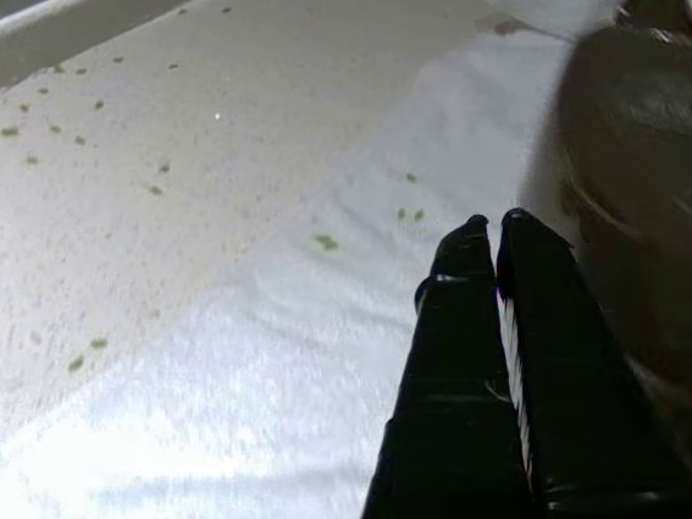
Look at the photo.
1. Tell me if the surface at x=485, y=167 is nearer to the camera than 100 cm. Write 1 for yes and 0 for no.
1
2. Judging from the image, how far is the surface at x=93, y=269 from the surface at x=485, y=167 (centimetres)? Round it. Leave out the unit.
25
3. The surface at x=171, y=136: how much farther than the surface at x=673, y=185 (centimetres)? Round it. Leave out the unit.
40
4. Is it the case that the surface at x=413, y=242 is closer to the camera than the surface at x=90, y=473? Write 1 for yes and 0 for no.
0
